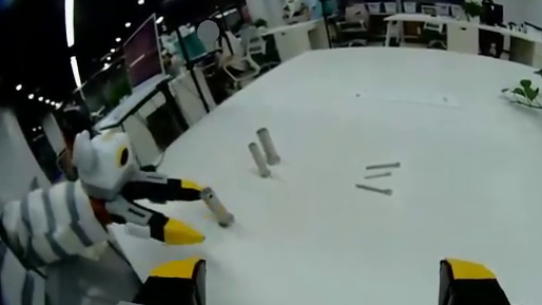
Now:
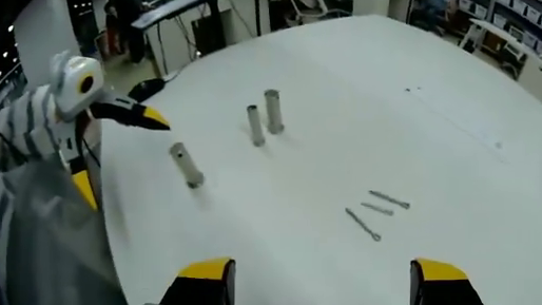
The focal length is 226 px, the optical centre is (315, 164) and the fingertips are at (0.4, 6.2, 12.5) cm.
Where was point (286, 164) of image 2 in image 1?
[294, 179]
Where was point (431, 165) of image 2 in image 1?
[401, 133]
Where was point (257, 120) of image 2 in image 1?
[259, 155]
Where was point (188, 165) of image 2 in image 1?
[218, 206]
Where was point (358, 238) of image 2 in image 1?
[373, 201]
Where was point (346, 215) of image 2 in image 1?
[357, 189]
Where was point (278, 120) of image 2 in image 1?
[274, 152]
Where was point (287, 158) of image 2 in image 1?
[293, 176]
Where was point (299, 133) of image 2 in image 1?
[293, 157]
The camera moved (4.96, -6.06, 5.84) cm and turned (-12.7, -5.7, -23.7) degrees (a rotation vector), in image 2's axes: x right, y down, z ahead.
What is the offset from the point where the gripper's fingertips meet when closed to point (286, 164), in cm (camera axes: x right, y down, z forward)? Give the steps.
Same point in image 1: (294, 179)
Lens distortion: small
Corrected for the turn = (294, 179) rotated by (12.7, 5.7, 23.7) degrees = (322, 125)
Parallax in y = 125 - 164 = -39 px
Pixels from centre = 125 - 164 = -39 px
Depth = (focal length * move down - pixels from centre * move ahead) / parallax = (226 * (-6.06) - (-39) * 5.84) / (-39) = (-1369.56 - (-227.76)) / (-39) = -1141.8 / (-39) = 29.3 cm
Right of the camera = (x - centre x) * depth / focal length = (286 - 315) * 29.3 / 226 = -3.8 cm
Down from the camera = (y - centre y) * depth / focal length = (164 - 164) * 29.3 / 226 = 0.0 cm
Offset = (right, down, depth) - fingertips = (-3.8, 0.0, 29.3) - (0.4, 6.2, 12.5) = (-4.2, -6.2, 16.8) cm
Would the fingertips close on that exact spot? no
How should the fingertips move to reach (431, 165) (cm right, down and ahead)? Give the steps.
Same point in image 1: (401, 133)
Lens distortion: significant, but it mostly cancels in the depth
Corrected for the turn = (401, 133) rotated by (12.7, 5.7, 23.7) degrees = (448, 125)
Parallax in y = 125 - 165 = -40 px
Pixels from centre = 125 - 164 = -39 px
Depth = (focal length * move down - pixels from centre * move ahead) / parallax = (226 * (-6.06) - (-39) * 5.84) / (-40) = (-1369.56 - (-227.76)) / (-40) = -1141.8 / (-40) = 28.5 cm
Right of the camera ≈ 16.3 cm
Down from the camera ≈ 0.0 cm
Offset = (right, down, depth) - fingertips = (16.3, 0.0, 28.5) - (0.4, 6.2, 12.5) = (15.9, -6.2, 16.0) cm
Would the fingertips close on that exact spot? no
